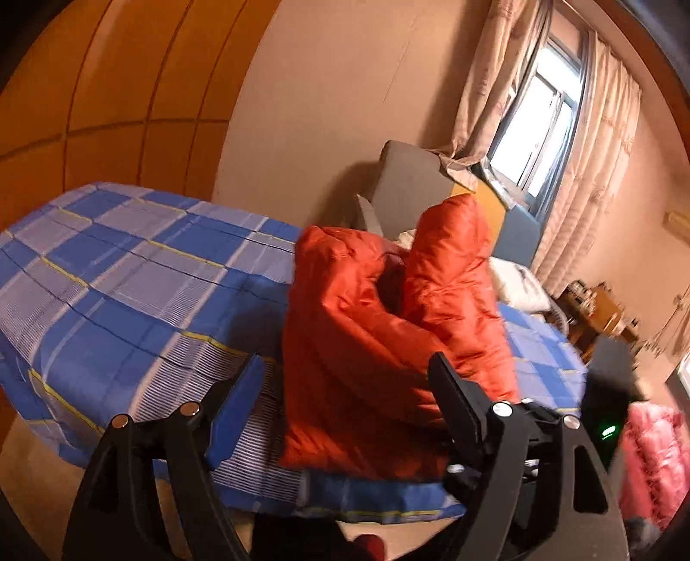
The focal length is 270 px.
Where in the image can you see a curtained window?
(544, 125)

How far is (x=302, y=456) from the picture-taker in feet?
0.604

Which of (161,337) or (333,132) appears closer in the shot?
(161,337)

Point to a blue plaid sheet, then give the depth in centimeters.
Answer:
[130, 294], 27.3 centimeters

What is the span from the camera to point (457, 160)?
1276 mm

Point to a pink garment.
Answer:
(651, 458)

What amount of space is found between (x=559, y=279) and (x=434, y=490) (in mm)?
2016

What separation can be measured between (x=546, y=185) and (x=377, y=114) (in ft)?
4.137

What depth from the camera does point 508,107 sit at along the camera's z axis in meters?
1.138

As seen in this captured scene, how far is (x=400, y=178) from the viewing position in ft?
4.028

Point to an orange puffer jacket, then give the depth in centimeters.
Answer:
(380, 328), 19.0 centimeters

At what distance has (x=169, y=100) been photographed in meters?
0.681

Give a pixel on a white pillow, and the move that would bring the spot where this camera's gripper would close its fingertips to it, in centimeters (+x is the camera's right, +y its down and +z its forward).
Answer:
(518, 281), offset (82.5, -8.4, 92.1)

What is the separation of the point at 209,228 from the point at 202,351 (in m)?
0.313

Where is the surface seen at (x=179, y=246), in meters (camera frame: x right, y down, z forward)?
(-0.283, -0.078, 0.396)

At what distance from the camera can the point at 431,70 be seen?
1114mm

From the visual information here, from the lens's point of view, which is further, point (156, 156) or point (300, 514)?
point (156, 156)

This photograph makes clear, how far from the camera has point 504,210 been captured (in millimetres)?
1321

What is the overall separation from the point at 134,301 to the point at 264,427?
229 millimetres

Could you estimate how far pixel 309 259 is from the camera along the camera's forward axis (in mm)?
251

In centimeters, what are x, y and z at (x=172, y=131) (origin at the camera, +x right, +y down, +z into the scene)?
(-72.8, -68.4, 81.4)

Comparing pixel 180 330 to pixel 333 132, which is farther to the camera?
pixel 333 132
